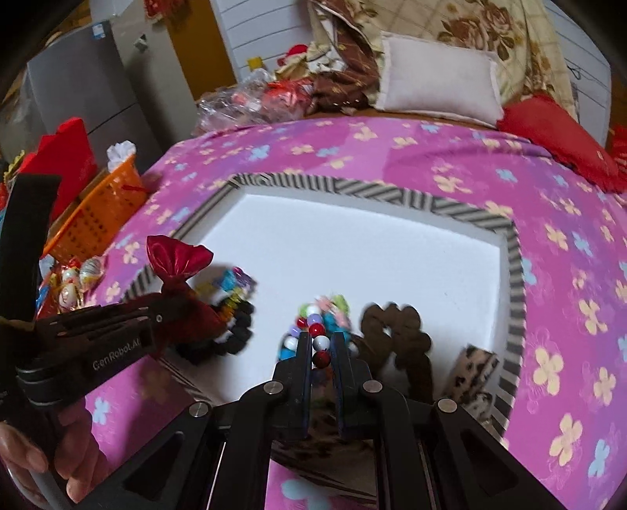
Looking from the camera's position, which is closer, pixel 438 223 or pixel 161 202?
pixel 438 223

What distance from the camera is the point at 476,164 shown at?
0.898 feet

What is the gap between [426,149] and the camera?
0.961 feet

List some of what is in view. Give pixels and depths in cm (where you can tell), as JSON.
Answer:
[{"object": "brown scrunchie", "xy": [395, 333], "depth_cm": 13.9}, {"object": "multicoloured bead bracelet", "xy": [319, 337]}, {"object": "leopard-print bow", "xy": [473, 370], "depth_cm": 11.0}]

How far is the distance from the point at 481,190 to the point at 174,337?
1.203ft

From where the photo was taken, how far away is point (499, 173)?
10.10 inches

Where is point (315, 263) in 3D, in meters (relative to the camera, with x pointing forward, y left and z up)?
(0.216, 0.000, 0.014)

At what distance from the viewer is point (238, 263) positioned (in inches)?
9.31

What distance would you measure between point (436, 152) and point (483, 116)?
0.44 meters

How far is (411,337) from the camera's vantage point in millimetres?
129

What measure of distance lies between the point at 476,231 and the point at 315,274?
0.16 meters

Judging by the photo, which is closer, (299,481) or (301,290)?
(299,481)

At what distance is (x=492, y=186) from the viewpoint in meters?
0.24

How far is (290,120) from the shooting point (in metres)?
0.60

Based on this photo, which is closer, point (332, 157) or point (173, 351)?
point (173, 351)

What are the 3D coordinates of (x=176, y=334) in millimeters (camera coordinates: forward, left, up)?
(160, 106, -43)

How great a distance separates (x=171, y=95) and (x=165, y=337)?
159.3 centimetres

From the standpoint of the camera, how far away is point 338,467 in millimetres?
100
